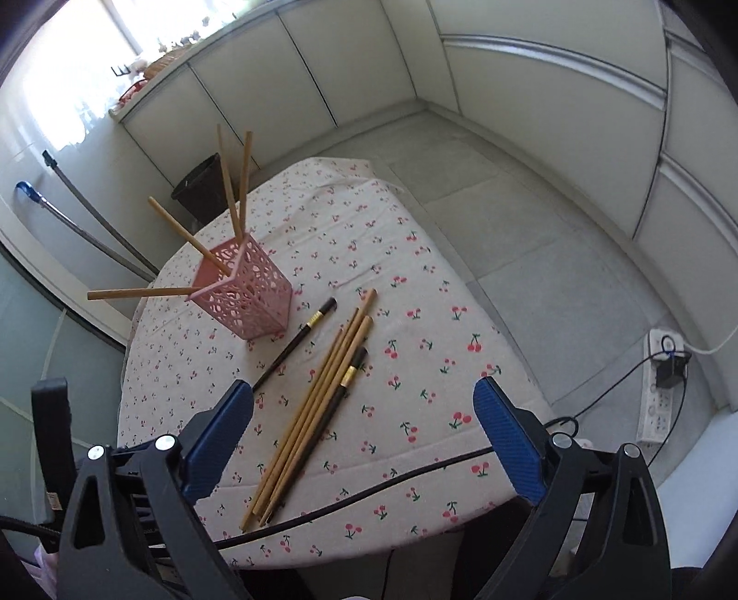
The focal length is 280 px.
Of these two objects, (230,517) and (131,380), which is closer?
(230,517)

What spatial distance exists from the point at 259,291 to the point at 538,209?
2.230ft

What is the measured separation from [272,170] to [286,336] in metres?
1.147

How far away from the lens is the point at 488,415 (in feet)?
0.309

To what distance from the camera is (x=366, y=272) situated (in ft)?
1.065

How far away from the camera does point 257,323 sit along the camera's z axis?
1.000 feet

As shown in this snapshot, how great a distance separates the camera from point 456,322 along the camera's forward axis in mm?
250

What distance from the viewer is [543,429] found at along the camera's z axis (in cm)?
7.1

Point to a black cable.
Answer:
(390, 482)

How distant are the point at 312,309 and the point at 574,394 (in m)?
0.450

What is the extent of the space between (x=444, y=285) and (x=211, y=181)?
992 millimetres

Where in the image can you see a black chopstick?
(339,392)

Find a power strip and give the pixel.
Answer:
(659,393)

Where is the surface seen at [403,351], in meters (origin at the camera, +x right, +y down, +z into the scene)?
(0.036, 0.042, 0.255)

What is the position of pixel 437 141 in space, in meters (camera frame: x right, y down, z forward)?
(0.278, -0.620, 0.924)

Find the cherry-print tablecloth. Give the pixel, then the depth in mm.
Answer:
(415, 295), 283 mm

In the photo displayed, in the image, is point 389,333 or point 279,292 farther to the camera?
point 279,292

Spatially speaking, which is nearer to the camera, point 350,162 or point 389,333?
point 389,333

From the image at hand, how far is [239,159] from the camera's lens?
1.076 meters

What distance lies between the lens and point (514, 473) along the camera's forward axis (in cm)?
6.9

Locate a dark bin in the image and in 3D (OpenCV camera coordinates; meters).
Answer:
[198, 189], at (-0.615, -0.430, 0.860)

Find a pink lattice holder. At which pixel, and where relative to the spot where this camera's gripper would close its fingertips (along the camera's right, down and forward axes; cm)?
[247, 295], offset (-11.7, -4.6, 13.6)

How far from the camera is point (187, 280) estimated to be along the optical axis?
1.553ft
